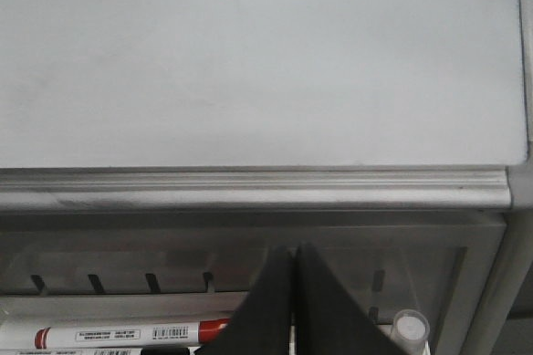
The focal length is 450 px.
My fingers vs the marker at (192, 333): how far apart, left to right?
Just about 6.9cm left.
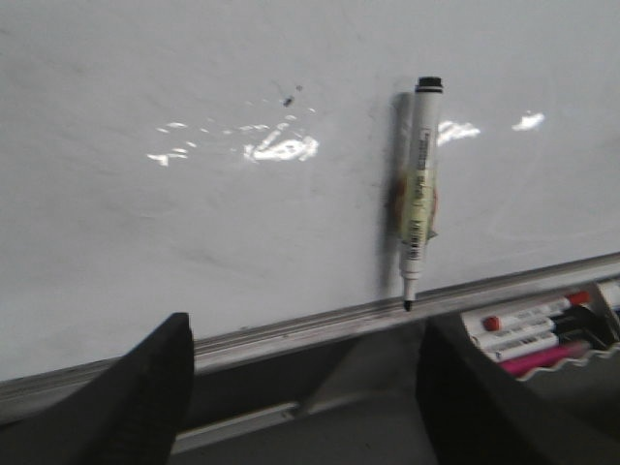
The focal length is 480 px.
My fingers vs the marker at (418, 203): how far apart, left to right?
Just about 6.5cm right.
